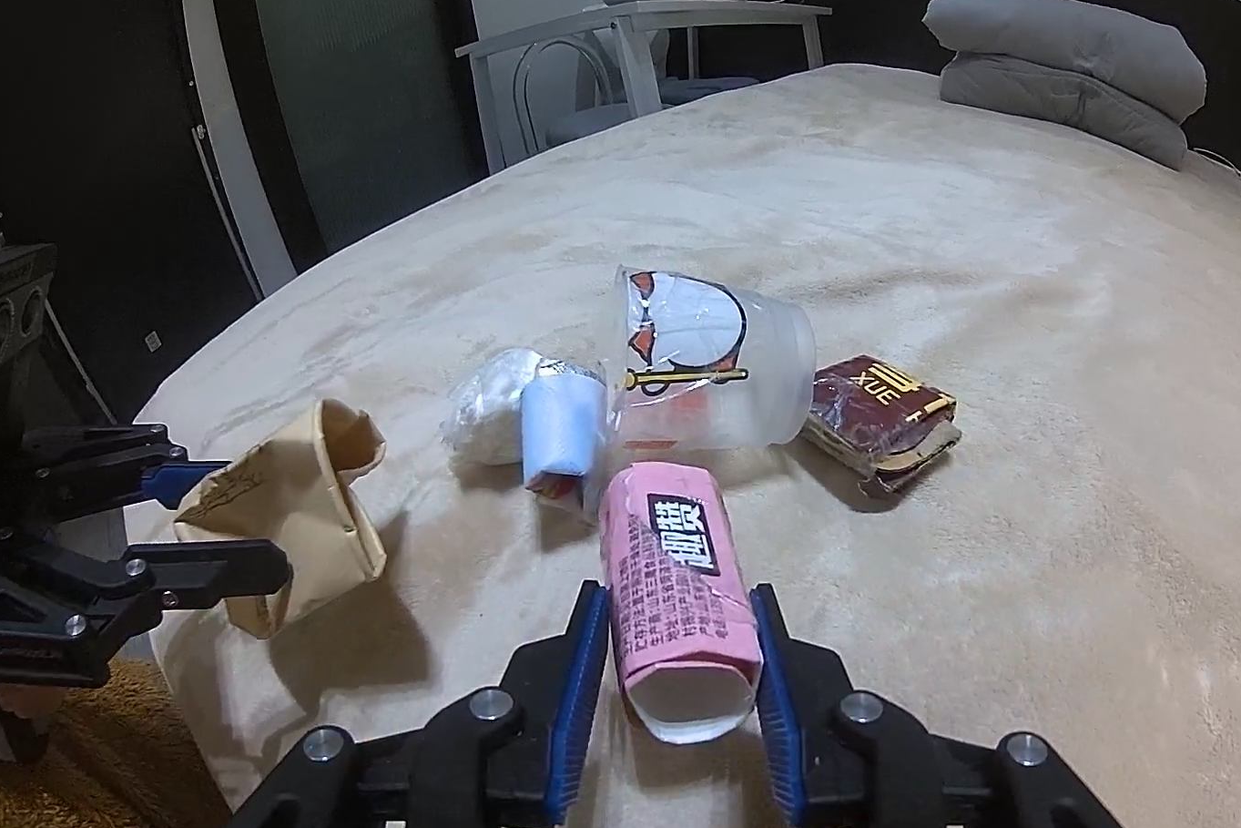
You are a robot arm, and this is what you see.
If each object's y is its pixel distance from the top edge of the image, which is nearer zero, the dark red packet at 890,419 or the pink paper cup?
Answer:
the dark red packet
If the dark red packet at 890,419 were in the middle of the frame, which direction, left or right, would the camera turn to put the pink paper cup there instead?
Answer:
left
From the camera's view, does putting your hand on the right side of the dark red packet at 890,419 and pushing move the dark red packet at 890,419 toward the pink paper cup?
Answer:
yes
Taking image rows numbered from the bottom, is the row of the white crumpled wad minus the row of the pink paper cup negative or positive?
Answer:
positive
